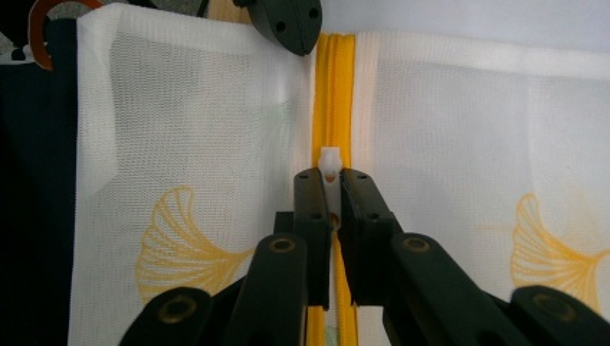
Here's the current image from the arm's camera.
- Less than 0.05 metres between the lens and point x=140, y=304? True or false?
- false
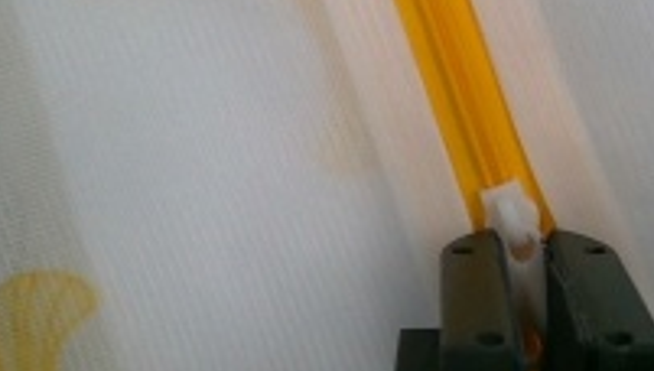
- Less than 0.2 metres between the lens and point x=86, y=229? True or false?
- true
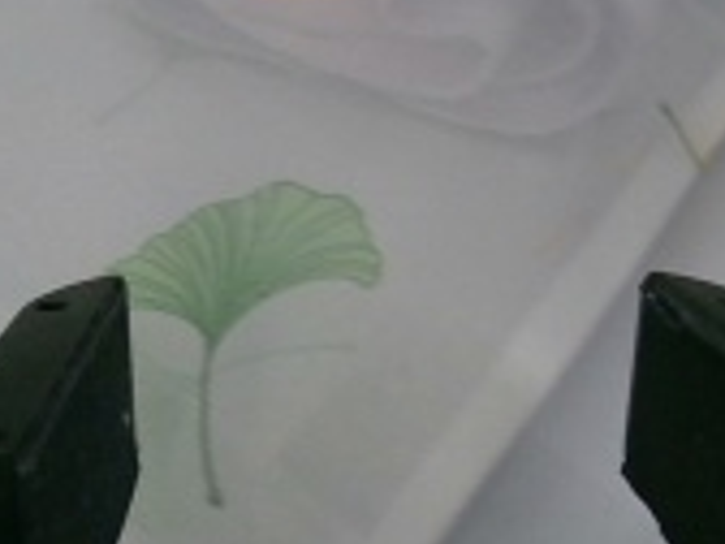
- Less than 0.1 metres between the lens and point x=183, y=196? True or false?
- false
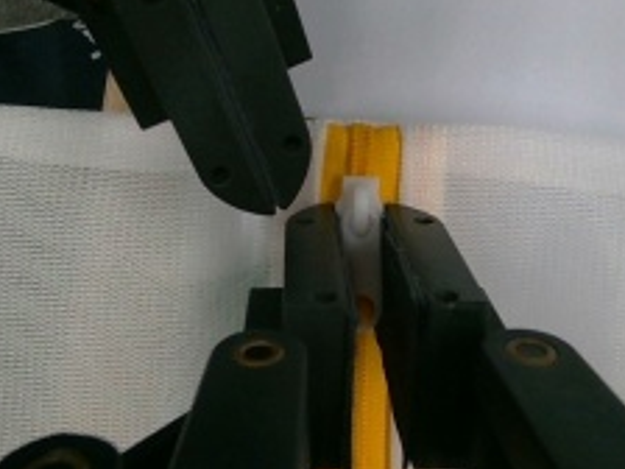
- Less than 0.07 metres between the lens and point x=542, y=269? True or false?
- false
